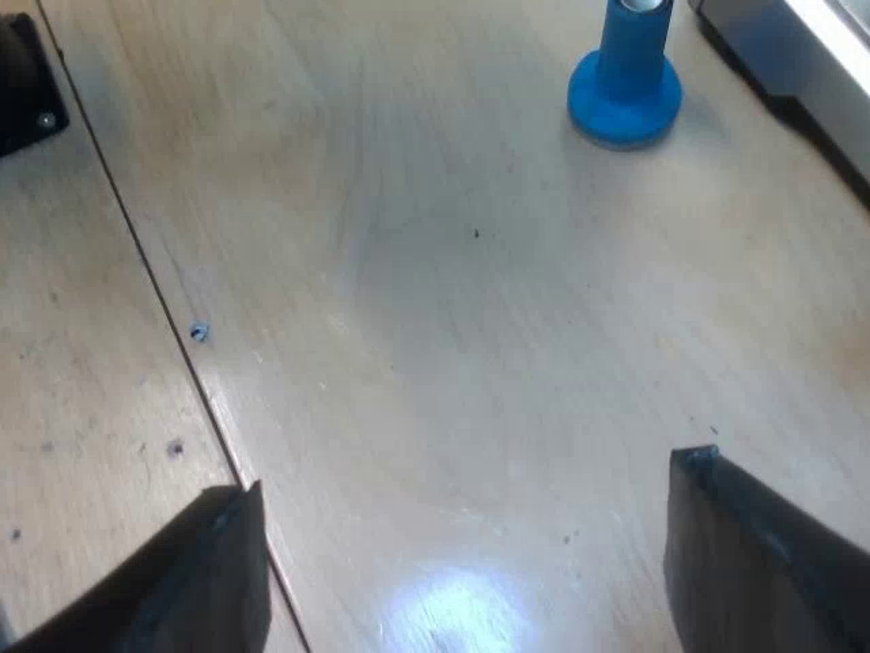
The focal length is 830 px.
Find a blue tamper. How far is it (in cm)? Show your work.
Position in the image: (625, 82)
Edge pixels: (571, 74), (676, 74)
Size in the image = 676 - 571 = 105 px
Physical size ≈ 4.6 cm
Distance from the camera = focal length * physical size / size in the image = 830 * 4.6 / 105 = 36.4 cm
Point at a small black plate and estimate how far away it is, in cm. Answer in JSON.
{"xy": [27, 89], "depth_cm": 40.7}
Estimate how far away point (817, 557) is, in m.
0.084
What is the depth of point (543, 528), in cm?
32.1
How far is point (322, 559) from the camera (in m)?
0.323
